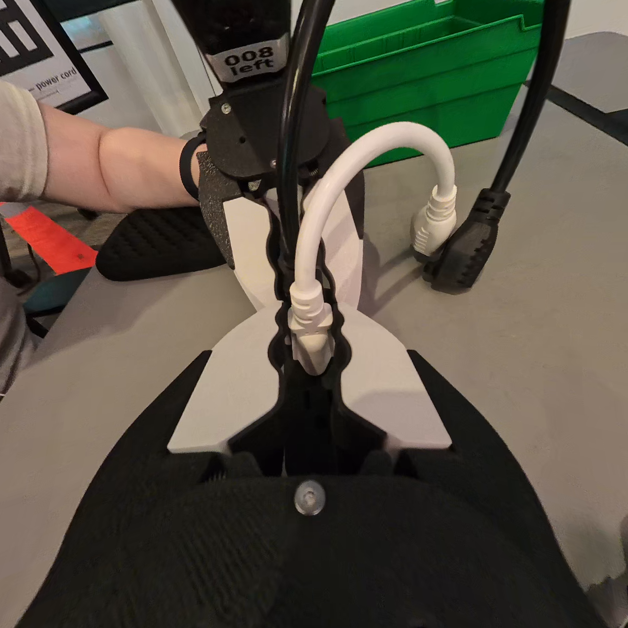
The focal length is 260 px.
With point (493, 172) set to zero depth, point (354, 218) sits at -5 in.
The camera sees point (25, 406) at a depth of 8 in.
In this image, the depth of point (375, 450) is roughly 3 in.
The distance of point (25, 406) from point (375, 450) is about 11 in.
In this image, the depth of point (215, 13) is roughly 4 in.
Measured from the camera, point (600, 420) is 5 in away.
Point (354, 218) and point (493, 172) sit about 9 in from each other.
